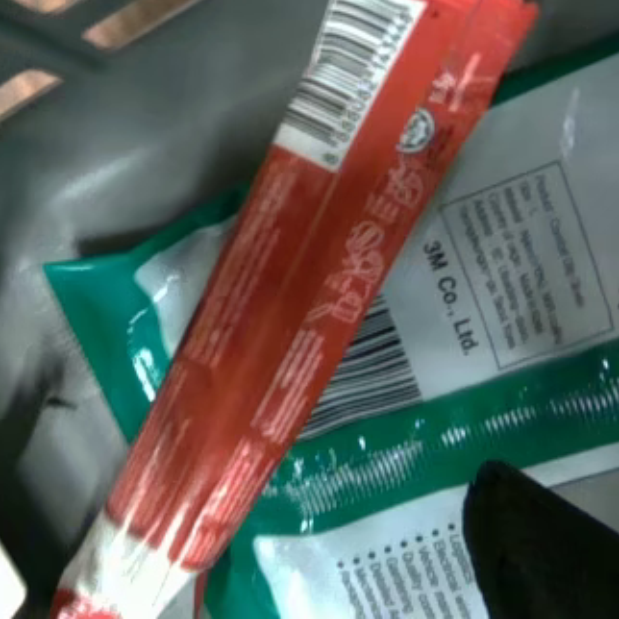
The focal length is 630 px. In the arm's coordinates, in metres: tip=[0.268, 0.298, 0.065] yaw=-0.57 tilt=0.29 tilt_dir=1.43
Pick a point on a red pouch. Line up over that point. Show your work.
Red pouch: at (425, 25)
Going straight down, the gripper lands at: (234, 426)
Error right in the picture ≈ 0.031 m
Error up in the picture ≈ 0.072 m
Picture right, in the arm's axes = (cos(yaw), sin(yaw)) = (cos(-0.57), sin(-0.57)) = (0.842, -0.540)
Picture up, in the arm's axes = (-sin(yaw), cos(yaw)) = (0.540, 0.842)
Move = error right × picture right + error up × picture up = 0.031 × (0.842, -0.540) + 0.072 × (0.540, 0.842) = (0.065, 0.044) m
Target = tip + move = (0.268, 0.298) + (0.065, 0.044) = (0.333, 0.342) m
Distance to move = √(0.065² + 0.044²) = 0.078 m
Lined up before the move (within 0.02 m)? 0.078 ≥ 0.02, so no
